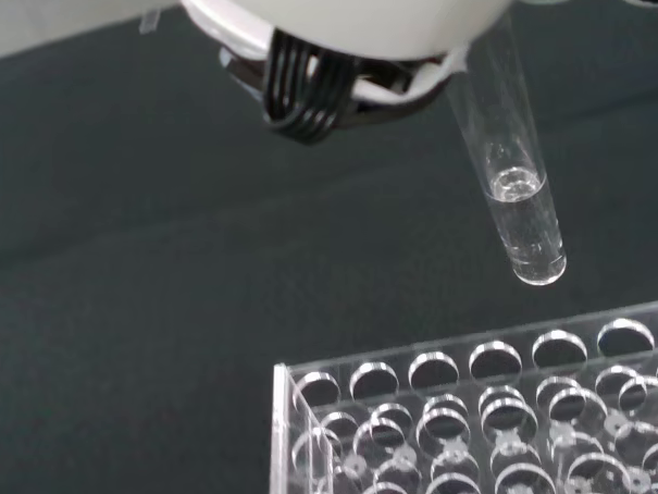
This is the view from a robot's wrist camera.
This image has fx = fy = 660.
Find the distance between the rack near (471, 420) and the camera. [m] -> 0.297 m
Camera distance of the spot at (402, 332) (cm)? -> 35.7 cm
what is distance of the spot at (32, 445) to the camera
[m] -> 0.372 m
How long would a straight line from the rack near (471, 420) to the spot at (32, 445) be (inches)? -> 9.5 in
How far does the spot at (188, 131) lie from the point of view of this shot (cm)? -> 53.6 cm
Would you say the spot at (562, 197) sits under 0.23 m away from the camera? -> No
